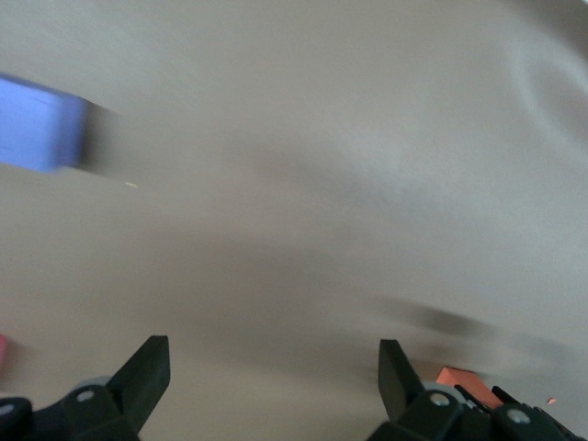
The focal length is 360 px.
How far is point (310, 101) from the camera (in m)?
0.35
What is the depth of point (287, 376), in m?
0.45
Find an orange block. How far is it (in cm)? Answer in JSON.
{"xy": [450, 376], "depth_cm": 49.8}
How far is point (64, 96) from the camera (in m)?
0.28
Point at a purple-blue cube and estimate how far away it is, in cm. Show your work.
Location: (41, 118)
Edges: (33, 169), (44, 87)
Apparent span = √((44 - 33)² + (169 - 87)²) = 83 px
Physical span ≈ 6.1 cm
Depth = focal length × physical span / apparent span = 360 × 6.1 / 83 = 26.5 cm
